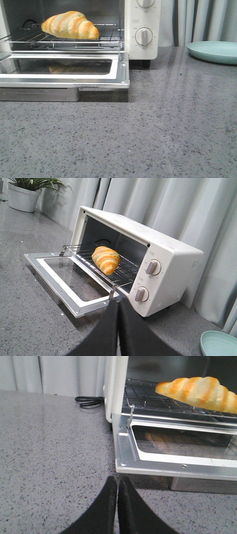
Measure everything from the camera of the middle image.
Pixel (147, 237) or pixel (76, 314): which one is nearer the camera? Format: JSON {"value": "pixel (76, 314)"}
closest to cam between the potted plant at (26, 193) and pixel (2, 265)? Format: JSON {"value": "pixel (2, 265)"}
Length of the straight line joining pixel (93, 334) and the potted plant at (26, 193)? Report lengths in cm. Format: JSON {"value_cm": 116.8}
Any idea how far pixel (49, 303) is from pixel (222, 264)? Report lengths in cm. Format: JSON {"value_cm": 54.5}
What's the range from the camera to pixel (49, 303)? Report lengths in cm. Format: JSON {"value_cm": 42.0}
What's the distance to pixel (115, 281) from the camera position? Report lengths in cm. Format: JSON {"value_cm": 57.2}
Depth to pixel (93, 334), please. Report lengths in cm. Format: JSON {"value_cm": 7.5}
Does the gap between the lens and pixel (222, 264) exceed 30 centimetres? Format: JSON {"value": true}
